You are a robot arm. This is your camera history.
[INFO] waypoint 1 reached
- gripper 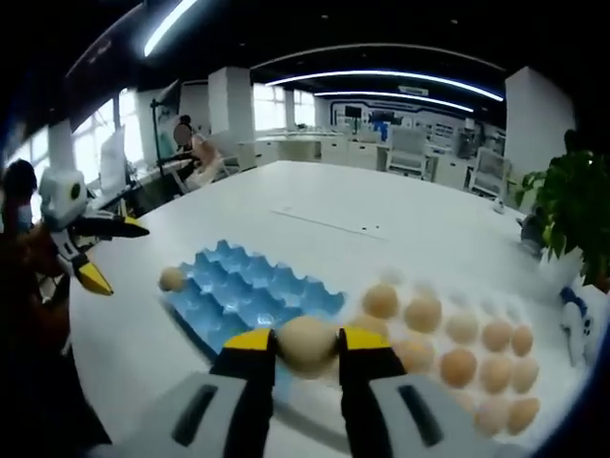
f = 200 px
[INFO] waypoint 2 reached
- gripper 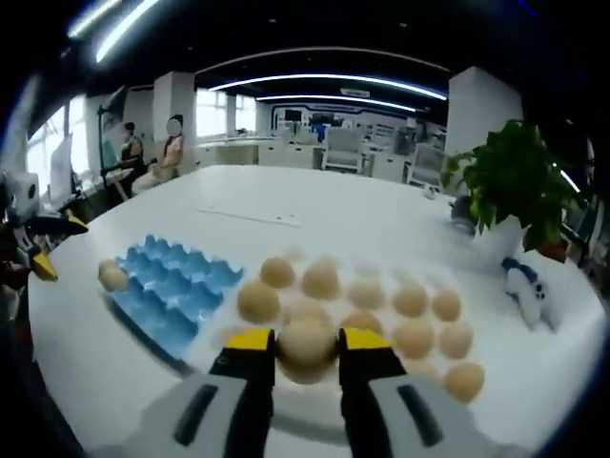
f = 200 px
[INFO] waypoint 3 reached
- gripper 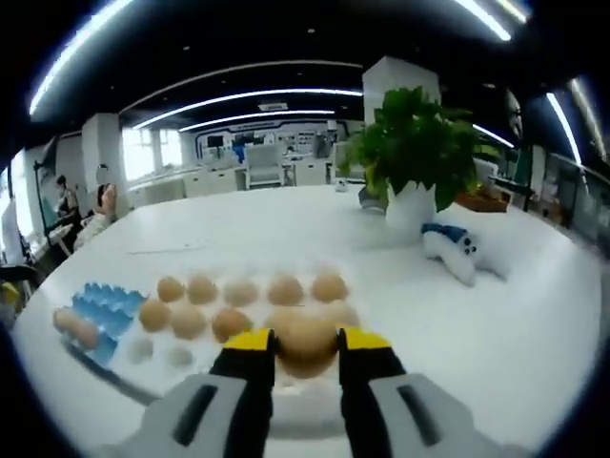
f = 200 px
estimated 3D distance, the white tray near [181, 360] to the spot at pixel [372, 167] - 0.447 meters
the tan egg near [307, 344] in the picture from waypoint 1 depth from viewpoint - 0.099 meters
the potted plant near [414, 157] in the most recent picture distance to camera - 0.315 meters
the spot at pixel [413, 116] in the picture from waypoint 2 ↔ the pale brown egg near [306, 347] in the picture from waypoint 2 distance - 7.453 meters
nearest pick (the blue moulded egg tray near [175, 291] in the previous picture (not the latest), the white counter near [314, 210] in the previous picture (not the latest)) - the blue moulded egg tray
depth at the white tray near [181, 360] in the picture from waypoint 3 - 0.135 meters
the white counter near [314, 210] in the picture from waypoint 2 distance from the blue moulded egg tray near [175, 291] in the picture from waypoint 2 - 0.373 meters
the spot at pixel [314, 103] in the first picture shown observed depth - 5.972 meters
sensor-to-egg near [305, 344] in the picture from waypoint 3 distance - 0.103 meters
